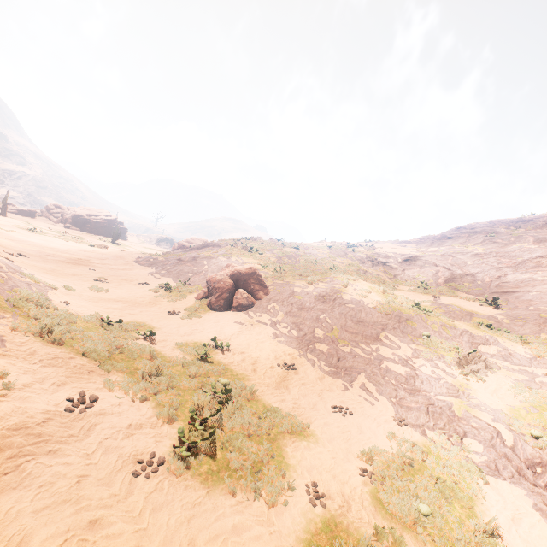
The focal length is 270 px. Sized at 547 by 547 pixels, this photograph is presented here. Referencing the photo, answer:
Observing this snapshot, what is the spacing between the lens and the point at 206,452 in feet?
17.9

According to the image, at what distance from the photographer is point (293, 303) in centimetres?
1552

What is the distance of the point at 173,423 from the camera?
6.13 metres

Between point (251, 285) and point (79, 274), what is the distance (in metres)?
11.1

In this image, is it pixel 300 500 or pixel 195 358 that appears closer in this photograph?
pixel 300 500

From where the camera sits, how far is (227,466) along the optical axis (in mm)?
5324

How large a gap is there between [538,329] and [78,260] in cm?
3009

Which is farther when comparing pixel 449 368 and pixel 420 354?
pixel 420 354

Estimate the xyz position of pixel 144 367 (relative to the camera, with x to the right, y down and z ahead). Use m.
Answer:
(-3.86, 2.79, 8.16)

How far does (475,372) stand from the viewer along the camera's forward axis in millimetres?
10078

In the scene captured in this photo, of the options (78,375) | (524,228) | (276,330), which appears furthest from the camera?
(524,228)

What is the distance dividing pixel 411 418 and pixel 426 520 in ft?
11.7

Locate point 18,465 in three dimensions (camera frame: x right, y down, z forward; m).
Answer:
(-3.73, 2.80, 4.00)

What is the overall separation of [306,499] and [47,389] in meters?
5.54

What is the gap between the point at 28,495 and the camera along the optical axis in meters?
3.70

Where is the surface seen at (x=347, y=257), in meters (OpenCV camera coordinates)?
(6.85, -1.47, 25.36)

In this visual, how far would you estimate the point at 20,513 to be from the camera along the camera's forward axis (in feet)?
11.4

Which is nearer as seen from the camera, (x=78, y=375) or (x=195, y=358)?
(x=78, y=375)

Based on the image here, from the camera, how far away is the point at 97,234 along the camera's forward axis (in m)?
53.8

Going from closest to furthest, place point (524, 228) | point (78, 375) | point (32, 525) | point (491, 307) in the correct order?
point (32, 525) → point (78, 375) → point (491, 307) → point (524, 228)

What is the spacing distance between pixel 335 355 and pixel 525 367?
7.00 m

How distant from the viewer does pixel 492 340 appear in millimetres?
11820

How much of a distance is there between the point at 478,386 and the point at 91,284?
19167 mm
